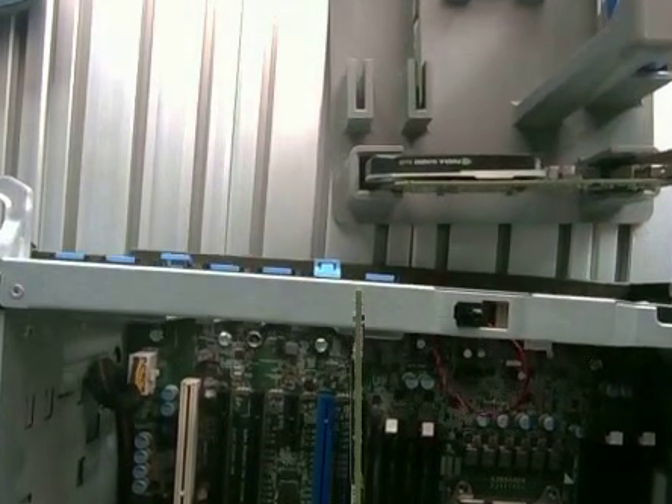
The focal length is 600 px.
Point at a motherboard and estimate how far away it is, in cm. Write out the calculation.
Location: (474, 427)
Edge pixels: (131, 461), (576, 457)
Apparent span = sqrt((576 - 131)^2 + (461 - 457)^2) = 445 px
Actual span: about 27.3 cm
Depth = focal length * actual span / apparent span = 600 * 27.3 / 445 = 36.8 cm
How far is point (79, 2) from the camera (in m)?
0.375
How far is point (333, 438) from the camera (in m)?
0.365
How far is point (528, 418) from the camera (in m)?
0.363
